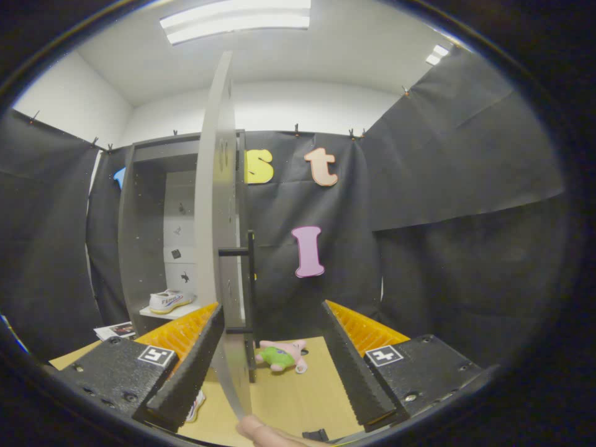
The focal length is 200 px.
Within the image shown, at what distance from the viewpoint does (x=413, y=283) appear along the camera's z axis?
761mm

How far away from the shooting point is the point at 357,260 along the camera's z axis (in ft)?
3.100

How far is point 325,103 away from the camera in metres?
1.579

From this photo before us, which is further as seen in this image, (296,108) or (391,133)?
(296,108)

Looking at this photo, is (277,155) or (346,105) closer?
(277,155)

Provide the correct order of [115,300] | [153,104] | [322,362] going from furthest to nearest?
[153,104]
[115,300]
[322,362]

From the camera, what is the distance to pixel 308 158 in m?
0.995

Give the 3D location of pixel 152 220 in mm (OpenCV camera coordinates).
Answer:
(-533, -21, 614)

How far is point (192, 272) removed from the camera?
0.701 meters

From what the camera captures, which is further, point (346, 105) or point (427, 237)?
point (346, 105)

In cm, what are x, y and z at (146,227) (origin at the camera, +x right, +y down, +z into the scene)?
(-51.8, 1.1, 56.0)

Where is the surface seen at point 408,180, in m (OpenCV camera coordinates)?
(0.478, -0.208, 0.762)

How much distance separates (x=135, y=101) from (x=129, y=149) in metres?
1.435

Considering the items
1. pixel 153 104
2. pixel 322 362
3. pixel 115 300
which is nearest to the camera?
pixel 322 362

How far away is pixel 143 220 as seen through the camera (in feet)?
1.781

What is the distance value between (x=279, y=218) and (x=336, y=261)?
0.355 metres

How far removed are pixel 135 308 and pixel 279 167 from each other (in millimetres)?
917

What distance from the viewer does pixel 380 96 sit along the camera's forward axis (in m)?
1.715

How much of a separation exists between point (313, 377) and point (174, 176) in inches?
41.76

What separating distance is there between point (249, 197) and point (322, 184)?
1.188 feet

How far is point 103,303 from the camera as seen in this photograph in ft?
2.220

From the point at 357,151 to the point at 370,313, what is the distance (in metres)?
0.997

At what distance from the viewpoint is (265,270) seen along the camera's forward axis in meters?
0.880
